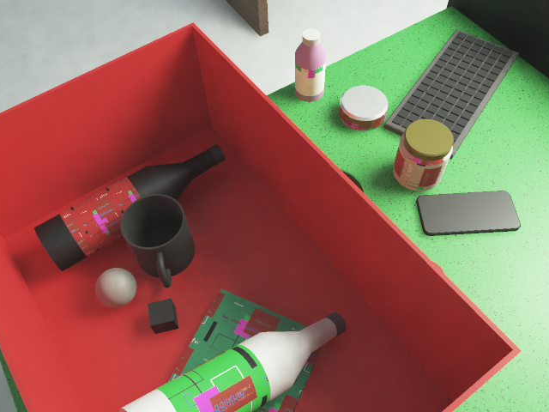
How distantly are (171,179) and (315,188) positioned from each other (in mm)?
240

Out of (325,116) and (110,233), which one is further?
(325,116)

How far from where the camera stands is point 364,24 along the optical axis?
201.0 cm

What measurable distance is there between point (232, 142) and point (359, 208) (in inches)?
13.79

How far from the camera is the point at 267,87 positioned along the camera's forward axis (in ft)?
6.042

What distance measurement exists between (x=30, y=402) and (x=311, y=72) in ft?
2.168

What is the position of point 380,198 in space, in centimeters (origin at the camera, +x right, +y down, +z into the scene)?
(17.3, -1.2, 84.5)

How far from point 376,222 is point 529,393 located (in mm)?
325

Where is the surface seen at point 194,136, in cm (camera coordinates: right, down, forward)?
(-14.3, -12.3, 92.4)

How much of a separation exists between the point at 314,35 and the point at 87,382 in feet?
2.077

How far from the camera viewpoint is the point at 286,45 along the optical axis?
1.957 metres

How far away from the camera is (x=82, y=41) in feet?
6.578

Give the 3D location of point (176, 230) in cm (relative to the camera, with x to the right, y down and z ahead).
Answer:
(-15.4, 3.8, 81.7)

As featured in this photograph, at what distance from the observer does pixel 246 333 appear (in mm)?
712

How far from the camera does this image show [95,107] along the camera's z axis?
752mm

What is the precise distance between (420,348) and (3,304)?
508mm

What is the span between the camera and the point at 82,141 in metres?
0.781

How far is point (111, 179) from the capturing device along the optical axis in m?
0.877

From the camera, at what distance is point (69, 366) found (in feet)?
2.330
